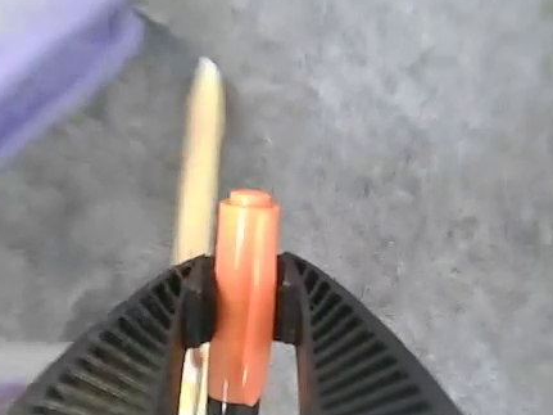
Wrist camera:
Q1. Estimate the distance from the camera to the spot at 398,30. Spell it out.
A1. one hundred ninety-four millimetres

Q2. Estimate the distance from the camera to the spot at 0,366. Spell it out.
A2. one hundred ninety-eight millimetres

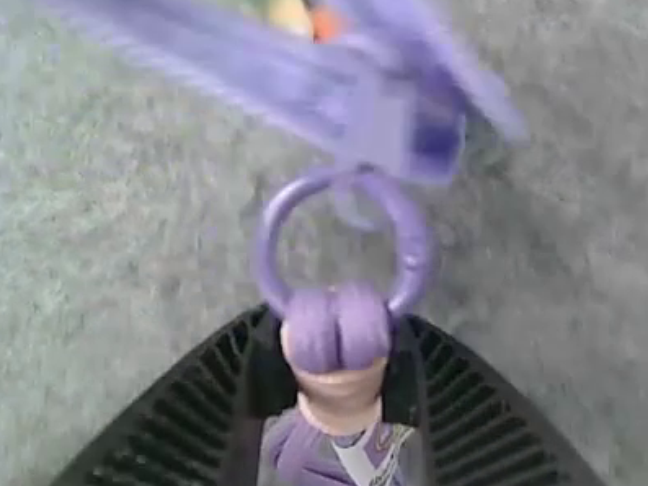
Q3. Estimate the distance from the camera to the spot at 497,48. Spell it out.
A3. two hundred ninety-two millimetres

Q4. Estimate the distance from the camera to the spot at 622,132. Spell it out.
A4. two hundred sixty-six millimetres

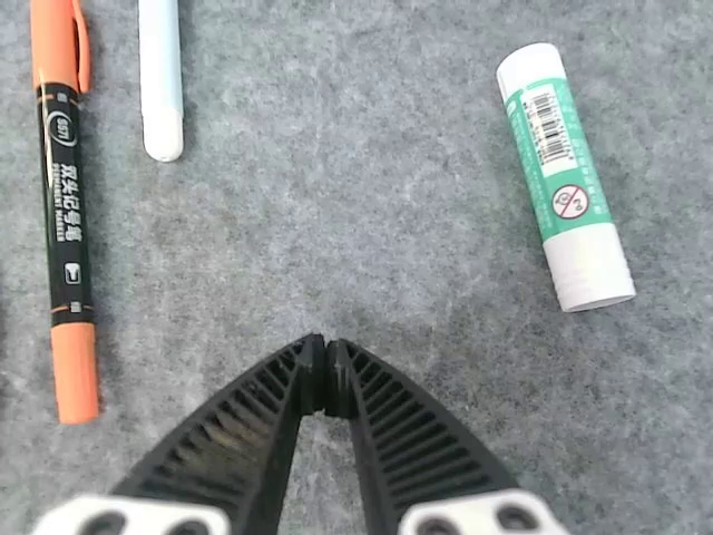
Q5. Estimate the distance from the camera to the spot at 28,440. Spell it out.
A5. one hundred thirty-four millimetres

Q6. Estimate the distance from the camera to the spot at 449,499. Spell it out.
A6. seventy-eight millimetres

